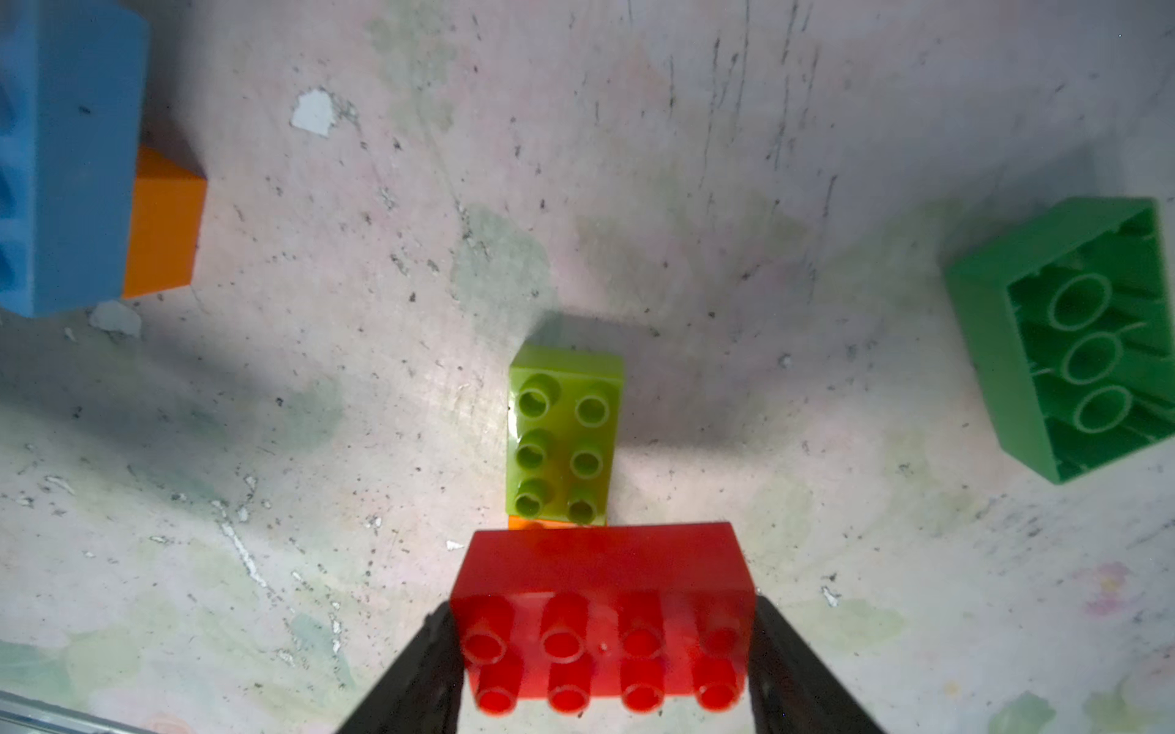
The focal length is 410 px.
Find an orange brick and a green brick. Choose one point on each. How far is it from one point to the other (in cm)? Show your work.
Orange brick: pixel (169, 189), depth ≈ 10.8 cm
Green brick: pixel (565, 383), depth ≈ 10.2 cm
Gap across the image ≈ 11.5 cm
Depth gap = 10.8 − 10.2 = 0.6 cm
Straight-line distance = √(gap across the image² + depth gap²) = √(11.5² + 0.6²) = 11.5 cm
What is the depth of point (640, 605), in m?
0.081
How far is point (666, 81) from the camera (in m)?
0.105
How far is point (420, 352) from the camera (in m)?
0.133
